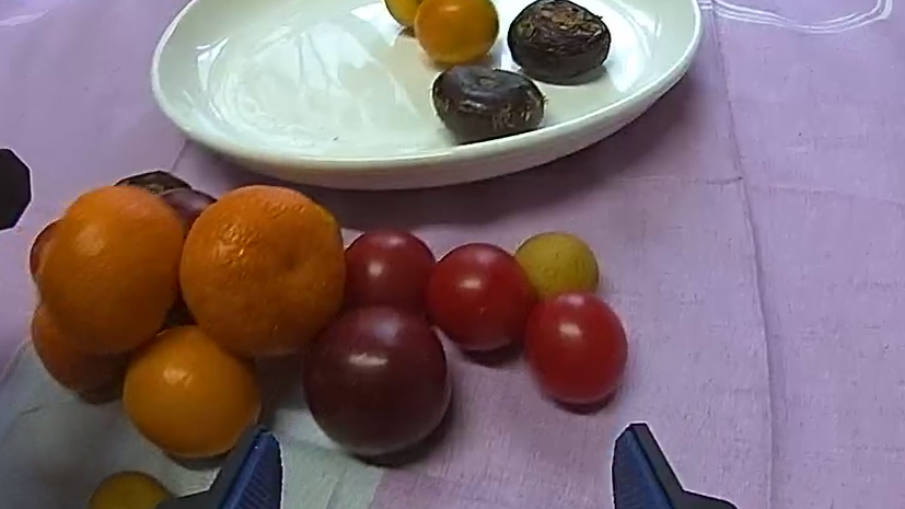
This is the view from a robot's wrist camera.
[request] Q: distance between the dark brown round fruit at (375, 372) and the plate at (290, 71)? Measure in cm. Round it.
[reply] 20 centimetres.
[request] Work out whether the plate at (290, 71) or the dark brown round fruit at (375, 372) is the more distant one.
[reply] The plate.
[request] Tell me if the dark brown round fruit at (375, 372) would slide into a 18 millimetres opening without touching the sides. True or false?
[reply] False.
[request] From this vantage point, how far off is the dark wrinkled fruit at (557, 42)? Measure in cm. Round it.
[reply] 27 centimetres.
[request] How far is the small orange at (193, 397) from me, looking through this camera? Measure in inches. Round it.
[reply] 7 inches.
